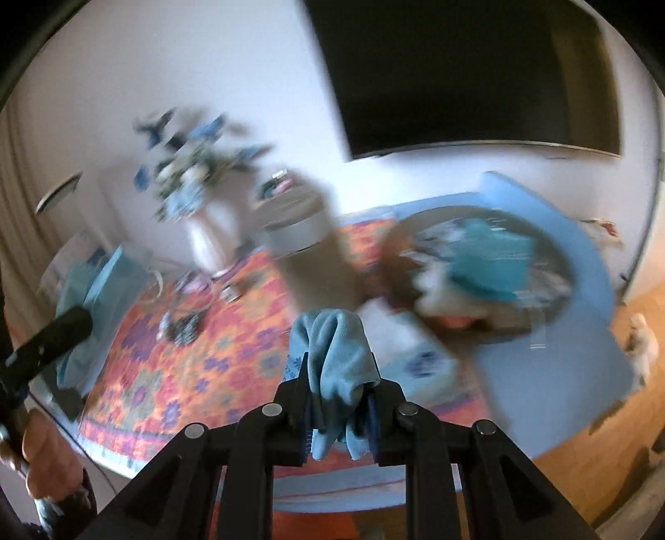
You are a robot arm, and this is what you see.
(1) Which of the two, the spot at x=336, y=202 or the spot at x=249, y=423, is further from the camera?
Solution: spot at x=336, y=202
(2) what is distance of the spot at x=373, y=81 to the camera
(in metres) Just the number.
Solution: 0.332
(3) What is the Euclidean distance between the spot at x=357, y=140 and the spot at x=413, y=139, in metres? Just the number.
Solution: 0.108
(4) Would the spot at x=413, y=139 be more than 0.2 m from the camera in this shot? Yes or no?
Solution: yes
(5) Can you tell how far the spot at x=227, y=437 is from the camera, in metres? Just the number.
Solution: 0.069
(6) camera to the spot at x=357, y=140 distance pls
(in metres) Just the number.
Solution: 0.409
